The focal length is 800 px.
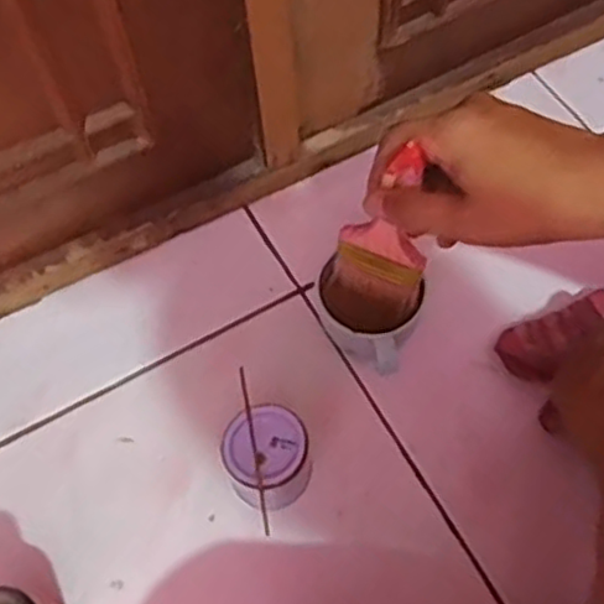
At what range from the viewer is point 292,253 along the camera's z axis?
65.1 centimetres

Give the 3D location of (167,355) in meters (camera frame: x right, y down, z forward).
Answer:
(-0.101, 0.040, 0.607)

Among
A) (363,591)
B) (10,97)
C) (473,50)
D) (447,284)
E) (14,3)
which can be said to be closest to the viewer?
(14,3)

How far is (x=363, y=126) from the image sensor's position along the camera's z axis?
667 mm

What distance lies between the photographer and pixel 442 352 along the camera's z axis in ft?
1.98

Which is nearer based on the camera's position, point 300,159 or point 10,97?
point 10,97

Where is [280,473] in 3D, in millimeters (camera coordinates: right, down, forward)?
(-14, 109, 517)

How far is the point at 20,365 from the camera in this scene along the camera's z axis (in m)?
0.61

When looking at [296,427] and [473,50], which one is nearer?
[296,427]

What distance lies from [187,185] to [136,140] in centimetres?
7.3

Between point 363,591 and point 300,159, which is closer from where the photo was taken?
point 363,591

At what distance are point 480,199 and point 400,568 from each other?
0.896ft

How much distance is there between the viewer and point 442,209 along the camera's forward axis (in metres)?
0.41

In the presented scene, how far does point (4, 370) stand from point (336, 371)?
25.0 centimetres

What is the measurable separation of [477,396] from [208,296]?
0.22m

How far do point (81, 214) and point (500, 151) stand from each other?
0.33 m

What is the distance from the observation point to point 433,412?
58.7 centimetres

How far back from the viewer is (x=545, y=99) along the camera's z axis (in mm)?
702

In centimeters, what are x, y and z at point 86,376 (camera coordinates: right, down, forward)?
(-16.2, 5.6, 60.5)

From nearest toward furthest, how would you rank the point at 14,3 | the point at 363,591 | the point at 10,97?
1. the point at 14,3
2. the point at 10,97
3. the point at 363,591

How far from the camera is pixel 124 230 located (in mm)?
625

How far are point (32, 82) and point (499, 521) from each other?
1.367ft

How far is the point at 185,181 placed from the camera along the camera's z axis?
62.1 cm
